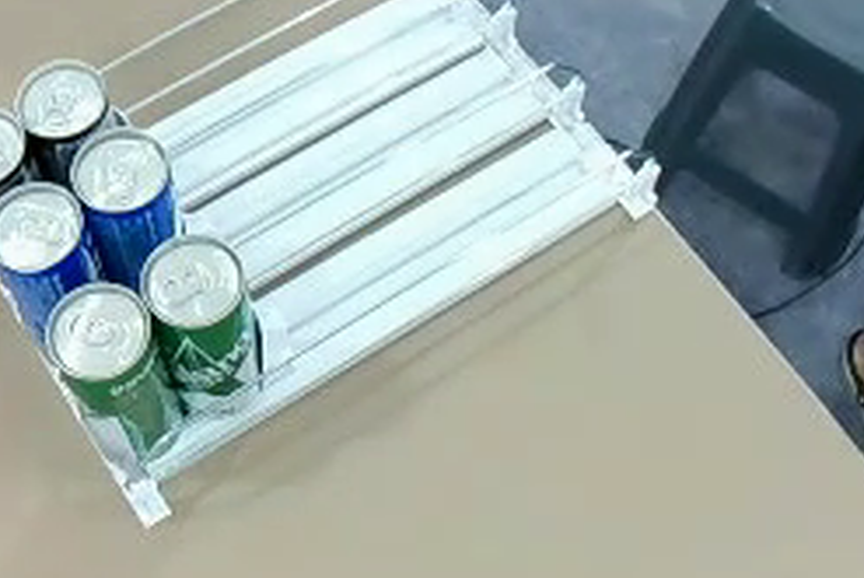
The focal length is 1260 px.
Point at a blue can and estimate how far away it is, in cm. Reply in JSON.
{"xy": [124, 187], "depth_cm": 63.3}
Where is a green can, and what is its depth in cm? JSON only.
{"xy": [103, 345], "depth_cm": 59.7}
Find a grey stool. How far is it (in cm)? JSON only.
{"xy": [841, 12], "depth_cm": 146.3}
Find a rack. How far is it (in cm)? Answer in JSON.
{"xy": [390, 166], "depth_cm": 80.2}
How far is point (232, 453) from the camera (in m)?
0.72
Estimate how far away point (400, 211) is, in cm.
79.1
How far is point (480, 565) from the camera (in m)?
0.70
